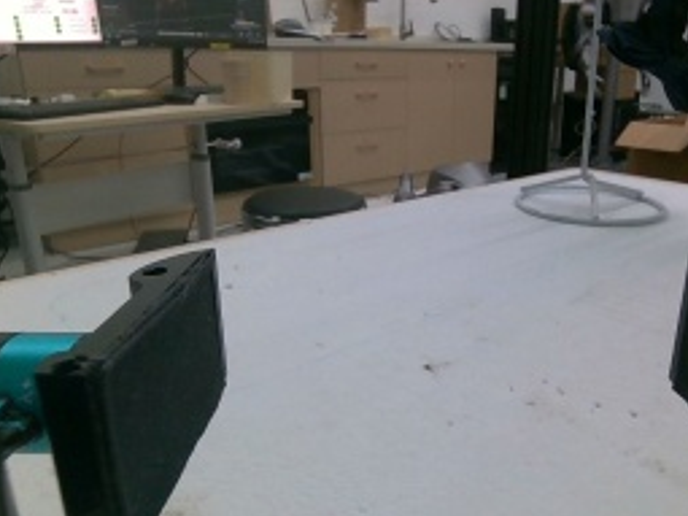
3D dist the round stool @ (303, 203) to the surface at (338, 198):
0.10 m
nearer to lens (the surface at (63, 222) / the round stool @ (303, 203)):
the round stool @ (303, 203)
nearest to cam (the surface at (451, 52)|the surface at (49, 136)):
the surface at (49, 136)
the surface at (338, 198) depth from viewpoint:
1.55 m
the surface at (41, 487) observed depth:
0.21 m
the surface at (365, 12) depth from viewpoint:
3.14 m
depth of the surface at (58, 244):
2.51 m
distance from the surface at (63, 222) to the surface at (451, 52):
2.35 m
